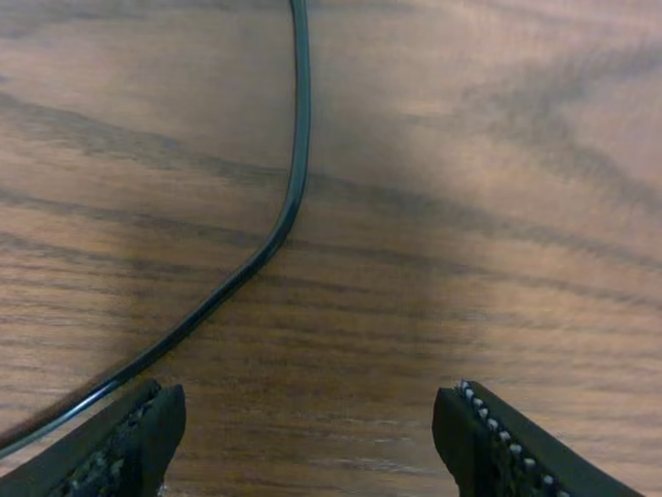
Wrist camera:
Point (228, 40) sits 5.9 inches from the camera.
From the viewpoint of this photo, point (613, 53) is 6.5 inches away.
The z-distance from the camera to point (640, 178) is 6.1 inches.
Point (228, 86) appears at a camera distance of 5.8 inches.
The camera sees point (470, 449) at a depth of 3.4 inches.
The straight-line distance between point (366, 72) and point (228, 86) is 1.8 inches.
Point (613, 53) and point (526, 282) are 3.7 inches apart.
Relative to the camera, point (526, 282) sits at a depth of 5.7 inches.
